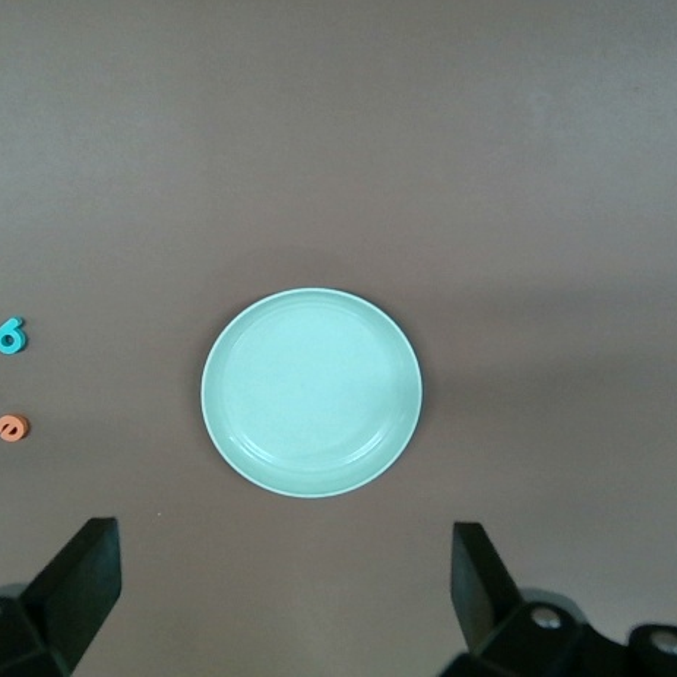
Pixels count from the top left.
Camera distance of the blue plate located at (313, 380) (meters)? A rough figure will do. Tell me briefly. The estimated depth of the blue plate located at (313, 380) from the camera is 0.53 meters.
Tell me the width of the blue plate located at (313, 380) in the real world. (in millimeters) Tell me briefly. The blue plate located at (313, 380) measures 197 millimeters across.
